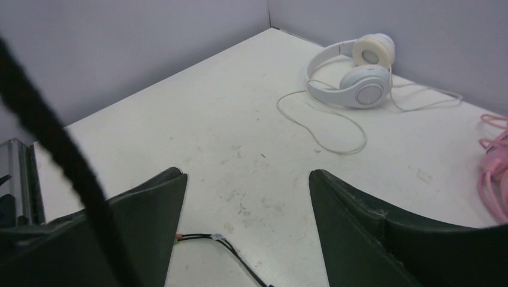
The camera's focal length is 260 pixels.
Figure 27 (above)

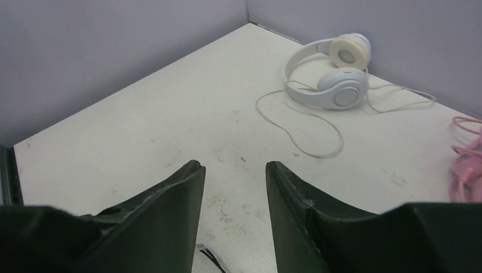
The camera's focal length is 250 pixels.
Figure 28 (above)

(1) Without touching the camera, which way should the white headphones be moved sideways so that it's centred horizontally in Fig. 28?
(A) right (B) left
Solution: B
